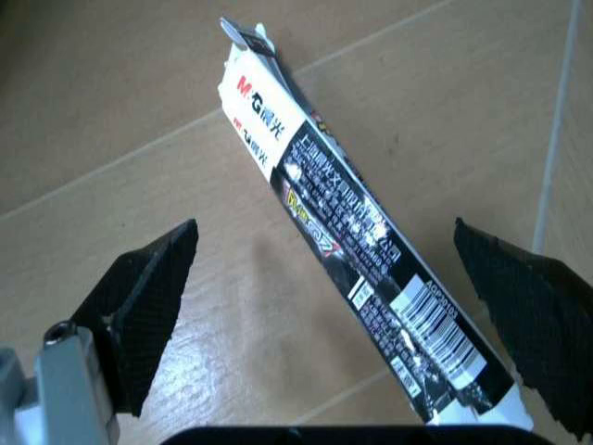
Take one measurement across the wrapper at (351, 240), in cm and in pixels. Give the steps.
Actual size ≈ 3.9 cm
Opposite edges: (321, 262), (386, 216)
Size in pixels = √((386 − 321)² + (262 − 216)²) = 80 px
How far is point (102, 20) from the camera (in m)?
0.195
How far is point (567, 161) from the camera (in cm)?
17.5
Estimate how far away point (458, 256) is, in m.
0.165
